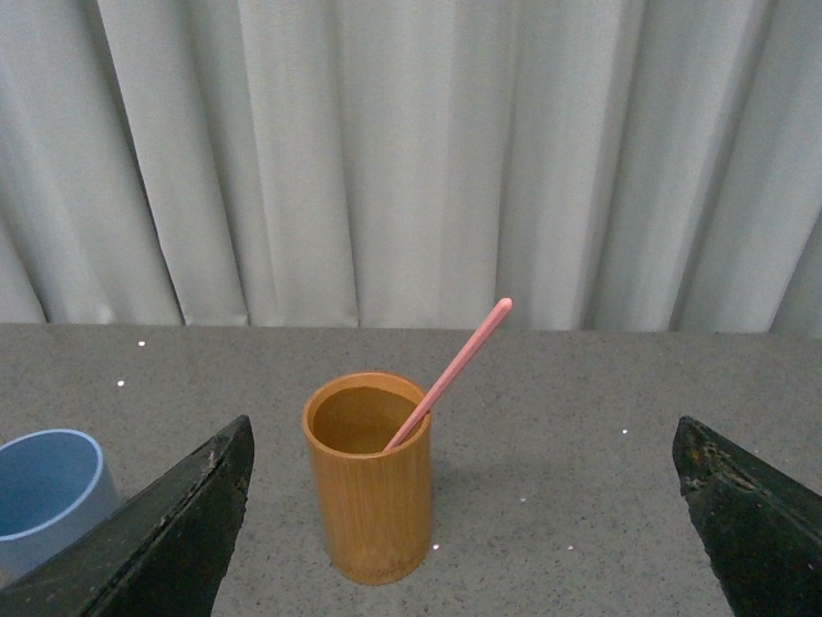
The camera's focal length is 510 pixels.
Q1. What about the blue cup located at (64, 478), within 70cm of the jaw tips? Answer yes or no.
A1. Yes.

